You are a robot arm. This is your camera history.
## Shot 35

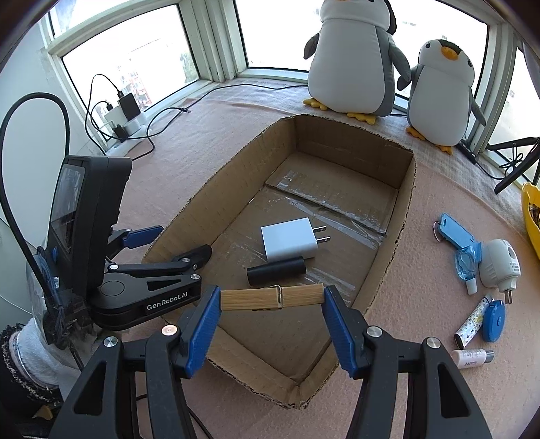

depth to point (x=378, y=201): 22.2 cm
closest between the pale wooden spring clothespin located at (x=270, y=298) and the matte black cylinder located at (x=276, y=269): The pale wooden spring clothespin
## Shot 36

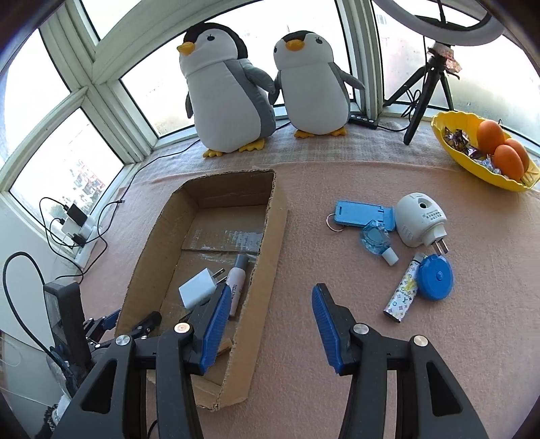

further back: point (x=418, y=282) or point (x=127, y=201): Point (x=127, y=201)
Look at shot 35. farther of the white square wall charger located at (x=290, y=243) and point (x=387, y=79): Point (x=387, y=79)
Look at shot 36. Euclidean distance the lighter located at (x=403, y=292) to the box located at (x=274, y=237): 14.9 cm
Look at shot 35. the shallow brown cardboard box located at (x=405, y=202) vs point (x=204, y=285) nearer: The shallow brown cardboard box located at (x=405, y=202)
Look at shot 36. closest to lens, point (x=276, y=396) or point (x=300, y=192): Point (x=276, y=396)
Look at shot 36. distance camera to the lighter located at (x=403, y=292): 17.2 cm
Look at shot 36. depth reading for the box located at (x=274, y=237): 21.7 cm
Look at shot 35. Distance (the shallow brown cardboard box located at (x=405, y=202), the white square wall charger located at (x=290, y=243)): 11.1 cm
